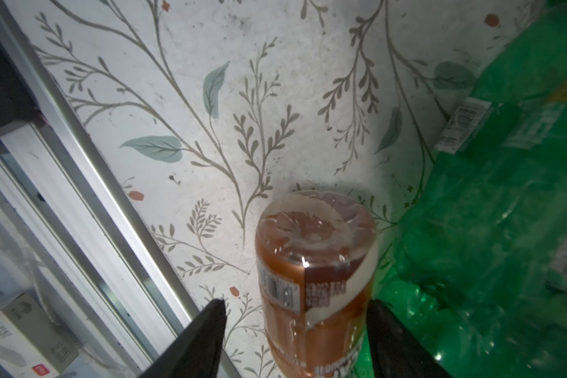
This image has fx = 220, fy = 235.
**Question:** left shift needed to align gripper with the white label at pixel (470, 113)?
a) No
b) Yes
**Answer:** a

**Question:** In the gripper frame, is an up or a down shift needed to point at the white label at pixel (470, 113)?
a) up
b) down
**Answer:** a

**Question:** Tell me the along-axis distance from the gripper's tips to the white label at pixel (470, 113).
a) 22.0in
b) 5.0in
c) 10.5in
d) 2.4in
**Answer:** d

